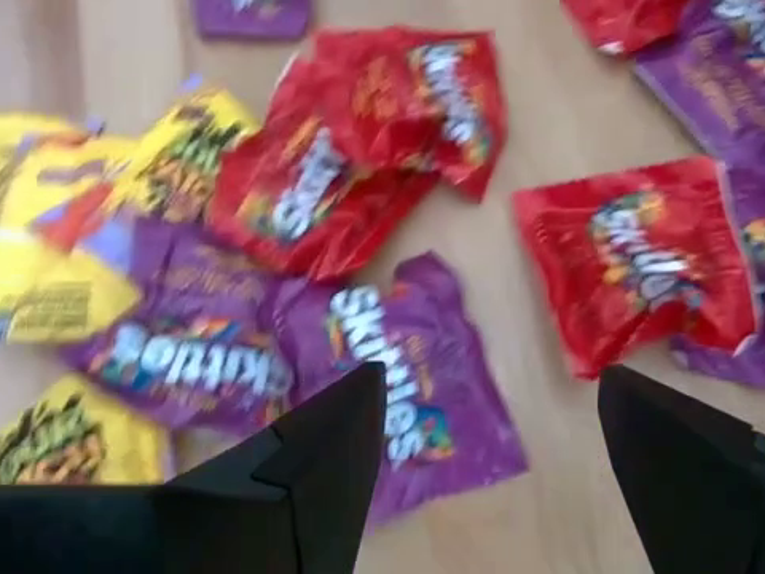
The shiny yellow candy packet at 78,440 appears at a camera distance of 150 millimetres.
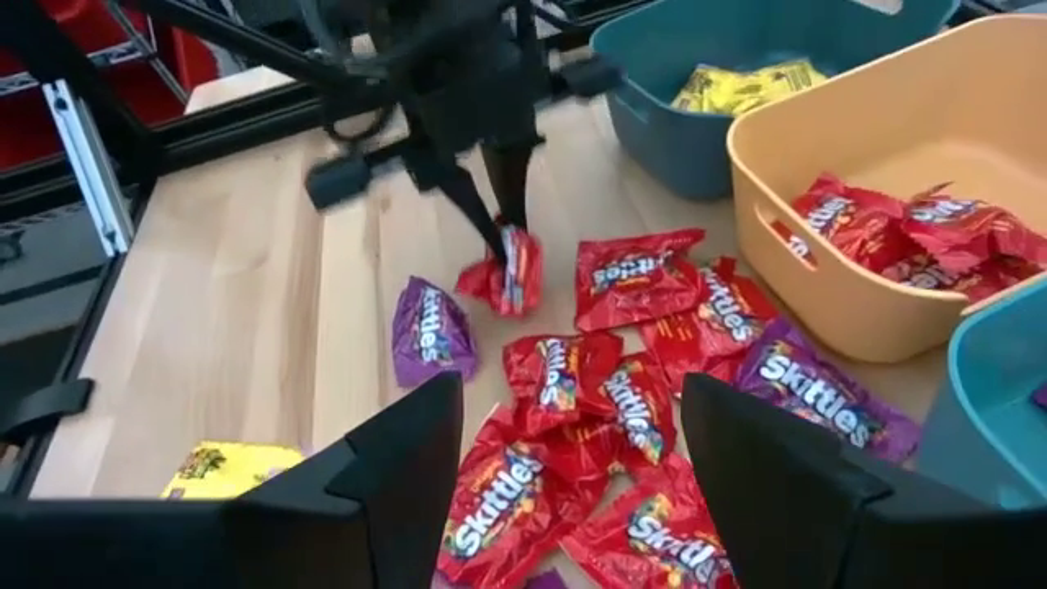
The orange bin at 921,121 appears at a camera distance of 332 millimetres.
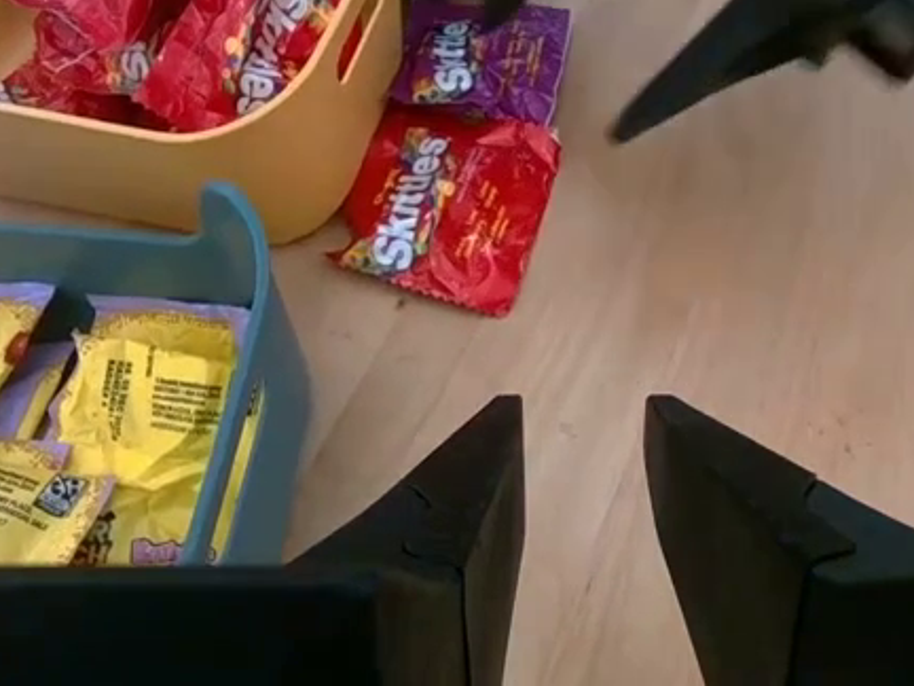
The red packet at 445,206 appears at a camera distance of 251 millimetres.
